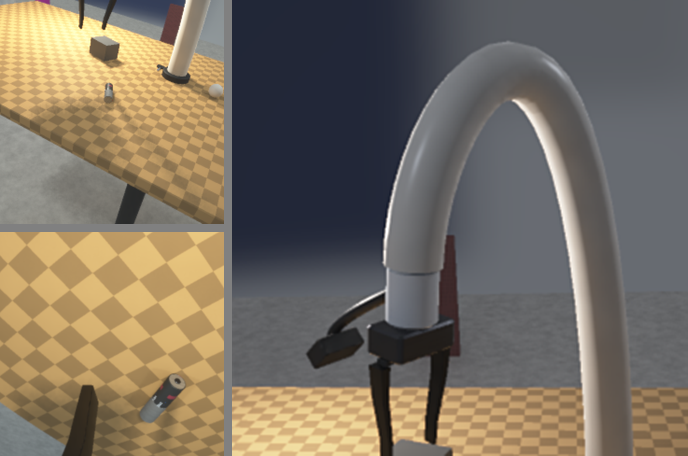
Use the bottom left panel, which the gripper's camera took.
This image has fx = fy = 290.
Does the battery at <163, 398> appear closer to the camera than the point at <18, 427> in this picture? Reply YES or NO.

YES

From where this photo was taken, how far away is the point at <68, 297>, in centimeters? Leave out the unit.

25.7

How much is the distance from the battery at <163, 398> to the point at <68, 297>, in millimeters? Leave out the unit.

141

